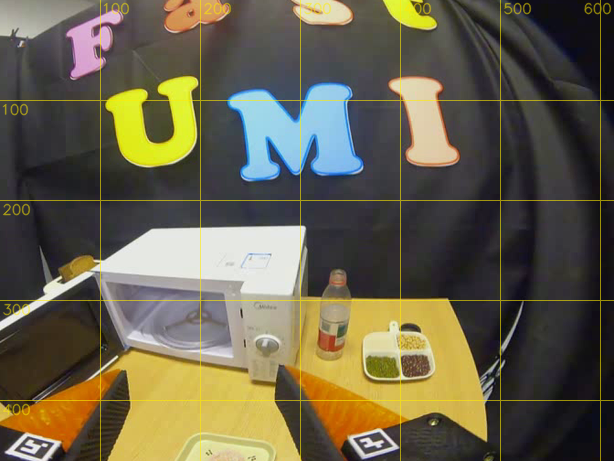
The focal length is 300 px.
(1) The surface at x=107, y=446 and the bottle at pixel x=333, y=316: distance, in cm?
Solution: A string stretched from the surface at x=107, y=446 to the bottle at pixel x=333, y=316 would measure 49.0 centimeters.
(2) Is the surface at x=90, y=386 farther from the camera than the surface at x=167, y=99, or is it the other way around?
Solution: In this photo, of the surface at x=90, y=386 and the surface at x=167, y=99, the more distant one is the surface at x=167, y=99.
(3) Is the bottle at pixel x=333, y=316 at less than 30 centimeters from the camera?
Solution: no
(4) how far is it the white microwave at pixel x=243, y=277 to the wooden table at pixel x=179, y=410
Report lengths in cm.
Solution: A straight line from the white microwave at pixel x=243, y=277 to the wooden table at pixel x=179, y=410 would be 30.7 centimeters long.
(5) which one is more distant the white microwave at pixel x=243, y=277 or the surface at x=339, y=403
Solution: Between the white microwave at pixel x=243, y=277 and the surface at x=339, y=403, the object deeper in the scene is the white microwave at pixel x=243, y=277.
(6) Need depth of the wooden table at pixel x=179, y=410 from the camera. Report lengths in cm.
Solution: In camera coordinates, the wooden table at pixel x=179, y=410 has a depth of 39.7 centimeters.
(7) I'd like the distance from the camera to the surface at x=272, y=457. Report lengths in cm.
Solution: From the lens, the surface at x=272, y=457 is about 31.7 centimeters away.
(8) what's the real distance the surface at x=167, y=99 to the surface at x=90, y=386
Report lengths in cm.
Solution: Taking depth into account, the surface at x=167, y=99 and the surface at x=90, y=386 are 82.1 centimeters apart.
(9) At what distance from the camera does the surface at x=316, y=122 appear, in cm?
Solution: The distance between the lens and the surface at x=316, y=122 is 68.8 centimeters.
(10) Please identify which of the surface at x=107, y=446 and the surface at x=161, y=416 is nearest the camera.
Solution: Depth-wise, of the surface at x=107, y=446 and the surface at x=161, y=416, the nearer is the surface at x=107, y=446.
